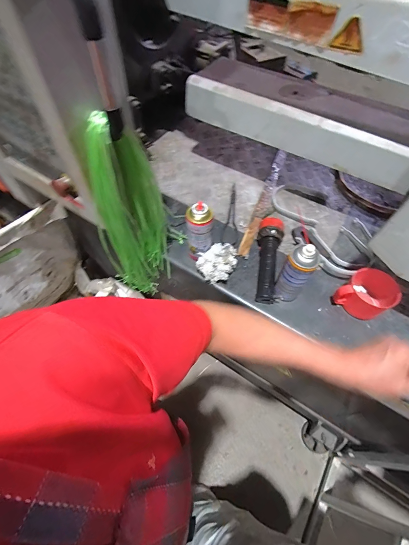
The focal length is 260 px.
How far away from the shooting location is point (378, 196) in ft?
2.873

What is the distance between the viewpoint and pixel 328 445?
43.40 inches

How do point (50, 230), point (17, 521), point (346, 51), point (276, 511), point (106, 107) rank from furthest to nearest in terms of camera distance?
point (276, 511), point (50, 230), point (346, 51), point (106, 107), point (17, 521)

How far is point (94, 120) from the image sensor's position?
0.419m

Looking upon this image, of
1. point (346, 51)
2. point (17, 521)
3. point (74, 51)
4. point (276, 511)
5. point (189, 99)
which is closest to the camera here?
point (17, 521)

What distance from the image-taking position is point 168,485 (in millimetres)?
250

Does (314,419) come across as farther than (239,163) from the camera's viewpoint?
Yes

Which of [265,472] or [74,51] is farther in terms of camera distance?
[265,472]

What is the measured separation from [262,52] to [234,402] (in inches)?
103.36

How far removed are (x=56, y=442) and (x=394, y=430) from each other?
1.190m

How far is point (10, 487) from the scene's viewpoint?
5.26 inches

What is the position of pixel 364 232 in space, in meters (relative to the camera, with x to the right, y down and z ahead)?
(0.483, -0.122, 0.795)

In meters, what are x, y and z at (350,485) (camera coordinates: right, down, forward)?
(0.605, 0.880, 1.087)

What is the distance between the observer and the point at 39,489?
142 mm

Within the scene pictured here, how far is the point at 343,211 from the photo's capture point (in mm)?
851

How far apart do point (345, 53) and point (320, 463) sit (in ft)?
4.646

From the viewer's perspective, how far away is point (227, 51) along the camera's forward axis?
40.84 inches

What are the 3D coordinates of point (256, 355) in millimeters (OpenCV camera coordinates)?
(71, 113, 358)

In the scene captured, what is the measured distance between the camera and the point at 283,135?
29.12 inches

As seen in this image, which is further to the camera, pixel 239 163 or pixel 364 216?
pixel 239 163

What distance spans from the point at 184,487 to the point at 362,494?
120.2cm

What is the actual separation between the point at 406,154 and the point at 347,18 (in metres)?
0.308

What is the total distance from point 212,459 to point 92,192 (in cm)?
118.3
